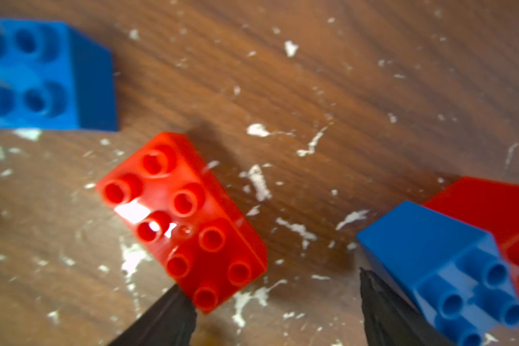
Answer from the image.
- What lateral offset separates the small blue brick seen at 50,70 from the gripper's fingertips, in inches? Round it.
- Left 3 in
- how much up/down does the arm need to go, in the gripper frame, to face the small blue brick seen at 50,70 straight on
(Unit: inches) Round it.
- Up 3 in
